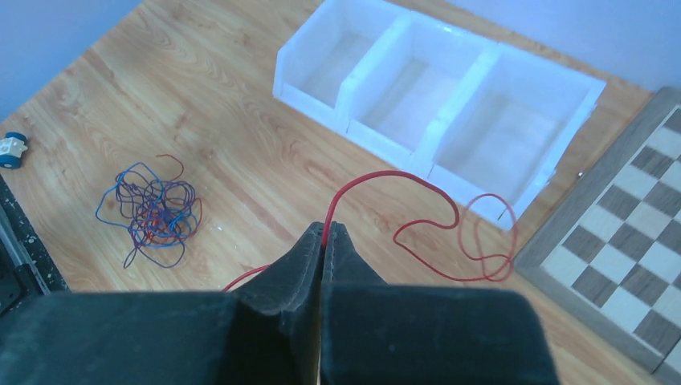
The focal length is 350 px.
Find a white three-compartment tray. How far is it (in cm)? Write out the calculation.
Position in the image: (466, 110)
Edges: (283, 47), (562, 153)
Size in pixels = sqrt((562 - 283)^2 + (153 - 47)^2) = 298 px
Physical size ≈ 36.2 cm
Distance = focal length * physical size / size in pixels = 350 * 36.2 / 298 = 42.5 cm
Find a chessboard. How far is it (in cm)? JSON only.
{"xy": [599, 258], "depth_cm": 34.8}
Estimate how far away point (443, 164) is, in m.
0.440
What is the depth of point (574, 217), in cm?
36.8
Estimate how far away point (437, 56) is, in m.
0.475
